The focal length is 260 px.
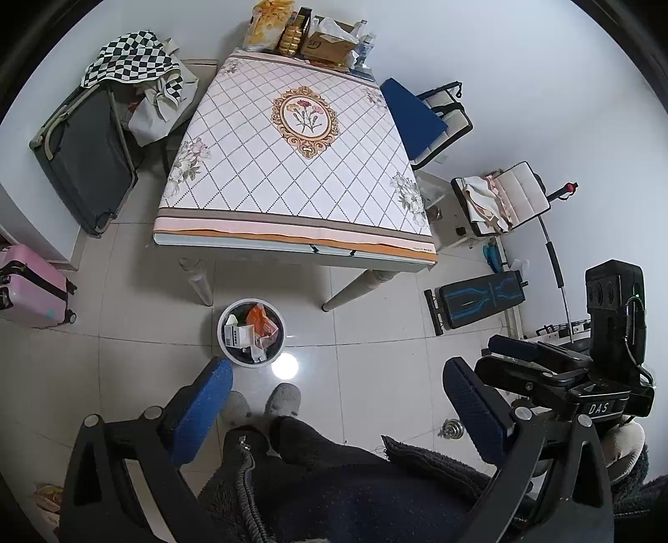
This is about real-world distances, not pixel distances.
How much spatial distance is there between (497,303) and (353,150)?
57.69 inches

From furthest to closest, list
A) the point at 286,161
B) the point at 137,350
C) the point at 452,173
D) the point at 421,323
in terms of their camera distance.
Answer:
the point at 452,173 > the point at 421,323 > the point at 137,350 > the point at 286,161

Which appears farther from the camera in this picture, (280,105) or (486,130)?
(486,130)

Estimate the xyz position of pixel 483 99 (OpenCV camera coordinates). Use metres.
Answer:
(0.951, -1.200, 1.132)

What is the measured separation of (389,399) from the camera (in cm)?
107.1

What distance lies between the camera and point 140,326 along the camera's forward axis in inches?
29.92

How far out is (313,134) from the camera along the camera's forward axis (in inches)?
20.30

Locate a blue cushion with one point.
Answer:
(413, 113)

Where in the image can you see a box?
(322,42)

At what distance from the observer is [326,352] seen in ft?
3.363

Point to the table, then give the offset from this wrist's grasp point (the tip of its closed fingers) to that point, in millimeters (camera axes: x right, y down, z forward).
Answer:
(292,176), offset (-80, -247, 329)

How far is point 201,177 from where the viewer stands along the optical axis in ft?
1.286

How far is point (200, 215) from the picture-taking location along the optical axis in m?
0.372

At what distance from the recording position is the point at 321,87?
1.976 feet

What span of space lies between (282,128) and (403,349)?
104.0 centimetres

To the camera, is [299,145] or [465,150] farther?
[465,150]

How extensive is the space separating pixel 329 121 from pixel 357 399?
3.275 feet

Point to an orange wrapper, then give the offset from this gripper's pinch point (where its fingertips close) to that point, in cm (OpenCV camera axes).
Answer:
(260, 320), offset (-21.1, 6.0, 58.3)

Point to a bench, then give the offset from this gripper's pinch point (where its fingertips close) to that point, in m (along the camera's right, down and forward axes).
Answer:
(480, 299), offset (0.905, 0.038, 1.306)

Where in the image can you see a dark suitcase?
(84, 159)

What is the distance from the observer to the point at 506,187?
143.6 centimetres

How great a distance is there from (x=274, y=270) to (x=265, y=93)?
2.235 ft

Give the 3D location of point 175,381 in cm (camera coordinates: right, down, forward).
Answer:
(-56.8, 33.5, 76.0)
